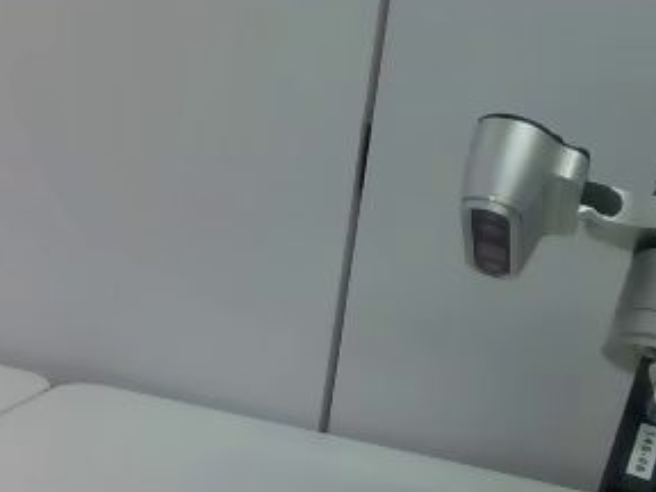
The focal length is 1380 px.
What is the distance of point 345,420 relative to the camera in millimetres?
902

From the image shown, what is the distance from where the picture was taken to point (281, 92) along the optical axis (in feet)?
2.90

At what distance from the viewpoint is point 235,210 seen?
2.962ft

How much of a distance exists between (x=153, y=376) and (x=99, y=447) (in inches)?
4.88

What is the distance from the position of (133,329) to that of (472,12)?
0.31 m

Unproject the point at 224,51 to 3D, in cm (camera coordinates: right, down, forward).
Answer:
(-6.6, -12.5, 88.9)

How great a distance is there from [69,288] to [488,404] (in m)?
0.29

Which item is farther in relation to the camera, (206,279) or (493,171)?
(206,279)

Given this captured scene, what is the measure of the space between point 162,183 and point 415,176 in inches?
6.67

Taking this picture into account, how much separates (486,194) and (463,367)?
0.30m

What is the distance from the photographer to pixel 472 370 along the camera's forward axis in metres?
0.88

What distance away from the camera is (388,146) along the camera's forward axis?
871 millimetres

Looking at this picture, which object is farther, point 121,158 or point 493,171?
point 121,158

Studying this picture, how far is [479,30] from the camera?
0.85 meters

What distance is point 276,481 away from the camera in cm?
79.9

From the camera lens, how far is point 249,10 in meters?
0.88

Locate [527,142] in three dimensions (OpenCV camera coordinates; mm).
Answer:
(86, -45, 604)

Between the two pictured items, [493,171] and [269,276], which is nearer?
[493,171]

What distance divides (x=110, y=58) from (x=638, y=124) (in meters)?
0.34

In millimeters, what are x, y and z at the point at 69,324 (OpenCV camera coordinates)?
(-177, 54, 945)

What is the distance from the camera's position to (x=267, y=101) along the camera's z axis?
887mm
